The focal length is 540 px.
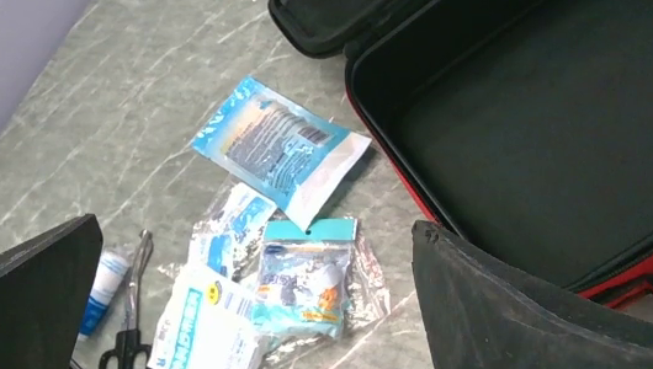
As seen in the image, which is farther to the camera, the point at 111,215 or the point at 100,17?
the point at 100,17

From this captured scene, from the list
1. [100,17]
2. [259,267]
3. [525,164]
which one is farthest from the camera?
[100,17]

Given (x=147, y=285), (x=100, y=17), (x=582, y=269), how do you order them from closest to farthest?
1. (x=582, y=269)
2. (x=147, y=285)
3. (x=100, y=17)

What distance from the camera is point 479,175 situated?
0.407 m

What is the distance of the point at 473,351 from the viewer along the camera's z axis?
0.107 meters

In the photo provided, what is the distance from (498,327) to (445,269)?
0.028 meters

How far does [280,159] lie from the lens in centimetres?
47.3

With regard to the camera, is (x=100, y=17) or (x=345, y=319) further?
(x=100, y=17)

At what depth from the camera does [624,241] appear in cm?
35.1

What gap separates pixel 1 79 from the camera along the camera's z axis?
0.734 metres

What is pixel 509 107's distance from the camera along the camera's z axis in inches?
16.52

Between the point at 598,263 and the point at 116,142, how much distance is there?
0.498m

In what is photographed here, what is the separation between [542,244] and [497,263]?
28.0cm

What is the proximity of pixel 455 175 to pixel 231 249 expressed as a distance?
0.644 feet

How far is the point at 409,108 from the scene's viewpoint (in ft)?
1.488

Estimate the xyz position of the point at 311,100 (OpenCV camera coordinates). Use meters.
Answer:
(-0.016, -0.081, 0.511)

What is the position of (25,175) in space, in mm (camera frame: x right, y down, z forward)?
(-391, -12, 655)

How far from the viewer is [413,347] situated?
381 millimetres

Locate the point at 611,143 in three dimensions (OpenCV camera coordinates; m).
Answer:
(0.191, -0.028, 0.379)

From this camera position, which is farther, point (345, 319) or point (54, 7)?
point (54, 7)

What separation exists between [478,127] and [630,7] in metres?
0.141

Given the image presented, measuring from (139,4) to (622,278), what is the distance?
26.02 inches

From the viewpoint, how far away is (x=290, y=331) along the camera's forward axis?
396 millimetres
